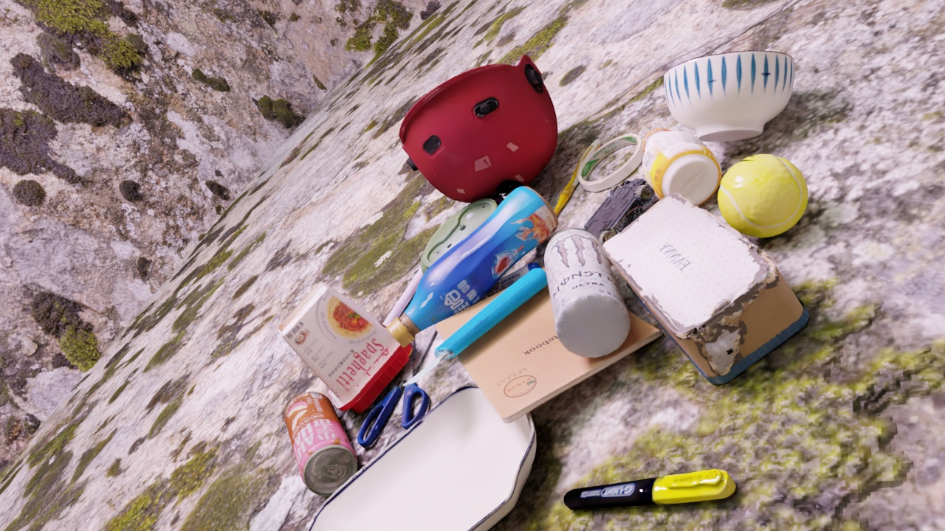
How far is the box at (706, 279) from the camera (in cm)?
53.0
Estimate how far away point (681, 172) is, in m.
0.62
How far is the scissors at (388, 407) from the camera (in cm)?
75.3
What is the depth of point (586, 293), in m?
0.56
